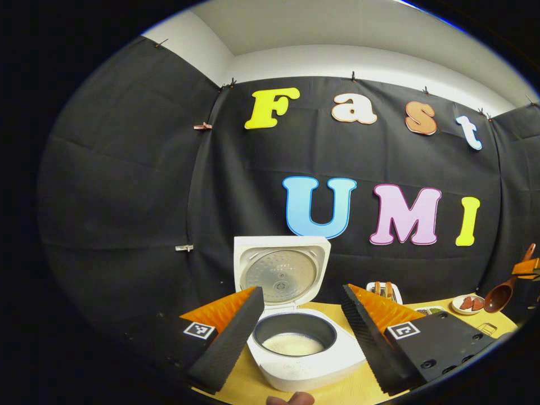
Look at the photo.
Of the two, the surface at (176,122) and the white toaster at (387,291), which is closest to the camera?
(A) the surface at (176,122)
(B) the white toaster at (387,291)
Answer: B
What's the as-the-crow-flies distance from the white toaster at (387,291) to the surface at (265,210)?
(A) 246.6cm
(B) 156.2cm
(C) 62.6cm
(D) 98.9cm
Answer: C
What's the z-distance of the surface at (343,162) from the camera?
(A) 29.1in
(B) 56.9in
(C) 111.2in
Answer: A
